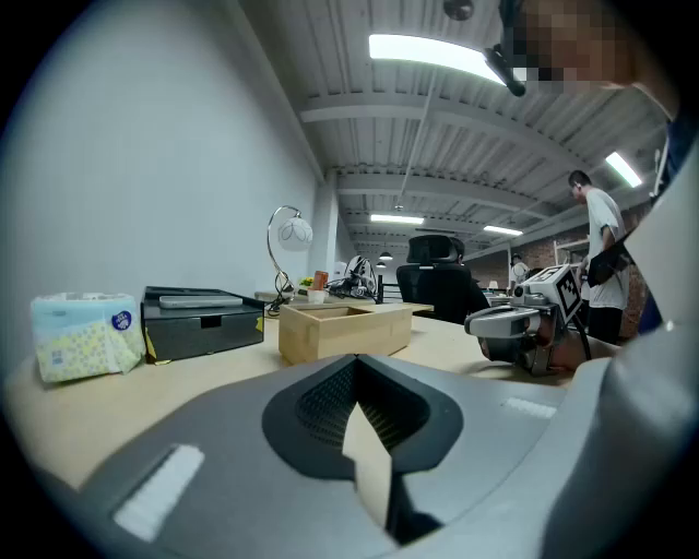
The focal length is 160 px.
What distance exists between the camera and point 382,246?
4897 mm

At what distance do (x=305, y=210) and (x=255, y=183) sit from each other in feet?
3.547

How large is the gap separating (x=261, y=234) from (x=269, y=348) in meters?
1.303

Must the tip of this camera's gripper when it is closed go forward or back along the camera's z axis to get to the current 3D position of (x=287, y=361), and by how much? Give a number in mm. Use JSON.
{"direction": "forward", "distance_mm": 113}

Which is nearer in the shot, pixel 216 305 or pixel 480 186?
pixel 216 305

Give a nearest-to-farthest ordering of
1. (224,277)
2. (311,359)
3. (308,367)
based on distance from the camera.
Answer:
(308,367) → (311,359) → (224,277)

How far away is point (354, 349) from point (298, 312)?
8.7 centimetres

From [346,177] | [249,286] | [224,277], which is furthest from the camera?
[346,177]

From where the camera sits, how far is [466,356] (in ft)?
0.833

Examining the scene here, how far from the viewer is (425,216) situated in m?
4.004

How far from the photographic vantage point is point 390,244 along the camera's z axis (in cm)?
480.6

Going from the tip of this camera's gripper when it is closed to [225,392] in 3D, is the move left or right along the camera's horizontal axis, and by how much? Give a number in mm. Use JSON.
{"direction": "left", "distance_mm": 65}

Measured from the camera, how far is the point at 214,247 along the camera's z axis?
82.5cm

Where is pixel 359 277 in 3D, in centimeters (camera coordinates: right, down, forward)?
(7.3, -0.5, 137.9)

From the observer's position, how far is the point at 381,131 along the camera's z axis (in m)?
1.961

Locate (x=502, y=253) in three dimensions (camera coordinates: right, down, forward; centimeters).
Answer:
(470.9, -76.6, 402.6)

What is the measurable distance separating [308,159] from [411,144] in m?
1.627

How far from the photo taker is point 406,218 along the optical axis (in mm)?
3944

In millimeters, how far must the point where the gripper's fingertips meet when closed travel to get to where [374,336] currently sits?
126

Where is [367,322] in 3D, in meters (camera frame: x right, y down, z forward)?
(0.022, 0.060, 0.217)

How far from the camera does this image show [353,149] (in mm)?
2369

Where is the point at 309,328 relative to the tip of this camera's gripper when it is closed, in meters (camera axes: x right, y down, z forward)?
(-0.056, 0.004, 0.073)

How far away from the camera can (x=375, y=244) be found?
4.852 meters

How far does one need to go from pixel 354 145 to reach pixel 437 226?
10.096 ft

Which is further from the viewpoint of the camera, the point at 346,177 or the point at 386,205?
the point at 386,205

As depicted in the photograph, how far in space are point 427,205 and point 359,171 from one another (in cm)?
183.1

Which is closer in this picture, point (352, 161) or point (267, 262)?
point (267, 262)
